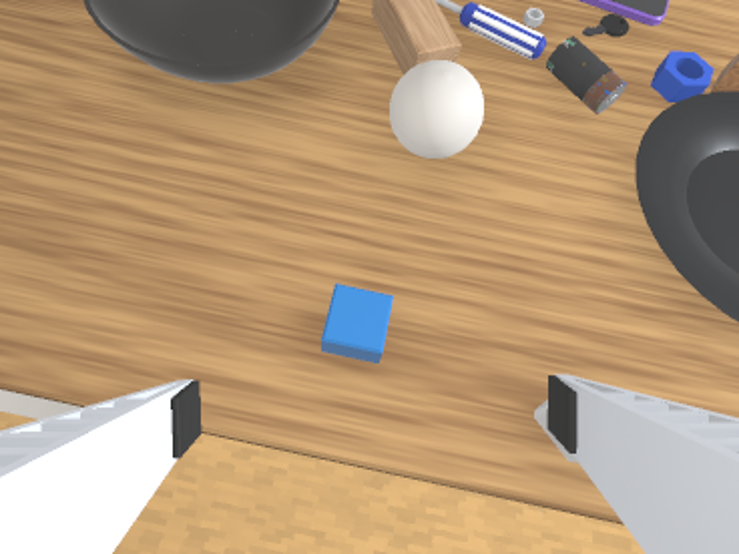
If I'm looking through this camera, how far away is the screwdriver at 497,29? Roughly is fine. 34 centimetres.
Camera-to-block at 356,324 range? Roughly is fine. 24 centimetres.
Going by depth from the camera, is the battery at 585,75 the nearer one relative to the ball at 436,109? Nope.
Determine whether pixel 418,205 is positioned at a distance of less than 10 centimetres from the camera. Nope.
